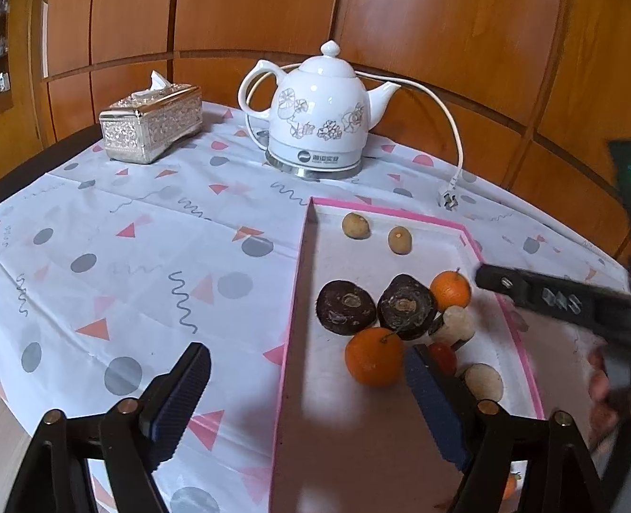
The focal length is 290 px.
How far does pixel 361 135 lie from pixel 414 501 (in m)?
0.417

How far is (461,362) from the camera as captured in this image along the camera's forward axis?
0.206 meters

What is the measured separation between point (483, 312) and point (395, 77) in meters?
0.410

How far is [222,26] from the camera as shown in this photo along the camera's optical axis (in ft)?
1.430

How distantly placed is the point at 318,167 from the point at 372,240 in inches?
5.98

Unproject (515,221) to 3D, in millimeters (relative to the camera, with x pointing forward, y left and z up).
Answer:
(426, -355, 64)

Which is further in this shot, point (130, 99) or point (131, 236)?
point (130, 99)

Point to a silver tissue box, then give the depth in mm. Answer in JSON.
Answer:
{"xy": [151, 123], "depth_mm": 363}

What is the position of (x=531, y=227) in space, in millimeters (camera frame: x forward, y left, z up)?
(430, -400, 56)

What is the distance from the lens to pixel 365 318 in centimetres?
20.5

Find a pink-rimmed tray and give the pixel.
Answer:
(300, 296)

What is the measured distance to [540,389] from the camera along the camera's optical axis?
192 millimetres

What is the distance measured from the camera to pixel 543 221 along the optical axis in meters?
0.451

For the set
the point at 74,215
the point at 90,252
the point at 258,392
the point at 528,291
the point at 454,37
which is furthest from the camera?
the point at 454,37

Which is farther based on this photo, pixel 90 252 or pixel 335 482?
pixel 90 252

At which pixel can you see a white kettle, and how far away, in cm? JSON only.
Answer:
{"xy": [323, 118], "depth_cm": 34.8}

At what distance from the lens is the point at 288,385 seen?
17.6cm

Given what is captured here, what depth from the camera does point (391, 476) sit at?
0.136 metres

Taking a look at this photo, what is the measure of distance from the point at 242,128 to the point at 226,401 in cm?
49.7

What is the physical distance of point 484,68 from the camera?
1.170 feet
